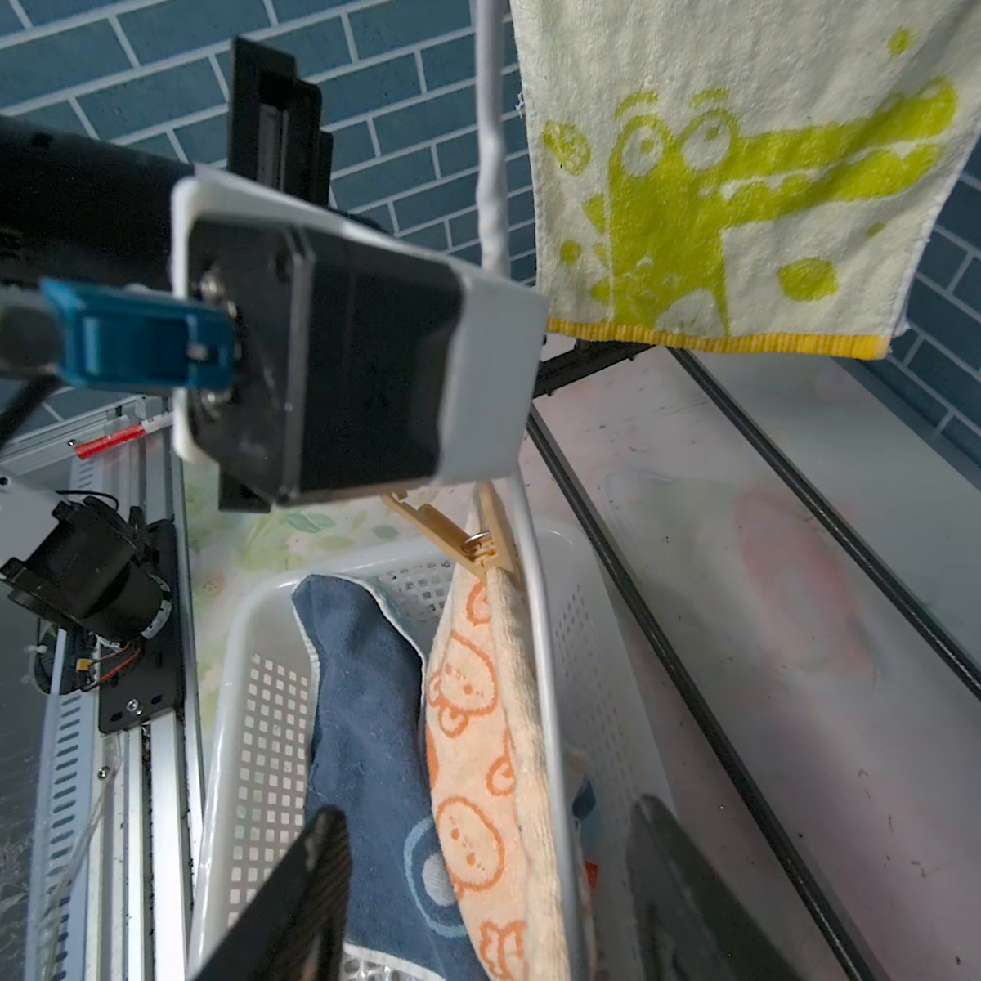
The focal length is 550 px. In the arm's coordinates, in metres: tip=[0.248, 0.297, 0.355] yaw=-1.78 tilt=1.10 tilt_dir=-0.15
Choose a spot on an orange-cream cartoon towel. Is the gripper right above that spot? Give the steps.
Orange-cream cartoon towel: at (754, 137)
Spot straight below the gripper: (533, 912)
Offset right in the image: about 0.145 m
Offset up in the image: about 0.316 m
Image right, in the arm's axes = (cos(yaw), sin(yaw)) = (cos(-1.78), sin(-1.78)) = (-0.208, -0.978)
Image up, in the arm's axes = (-sin(yaw), cos(yaw)) = (0.978, -0.208)
Move = offset right * image right + offset up * image up = 0.145 * (-0.208, -0.978) + 0.316 * (0.978, -0.208) = (0.279, -0.208) m
New position = tip + move = (0.248, 0.297) + (0.279, -0.208) = (0.527, 0.089) m
Length of the move = sqrt(0.279^2 + (-0.208)^2) = 0.348 m
Lined up (within 0.02 m)? 0.348 >= 0.02, so no
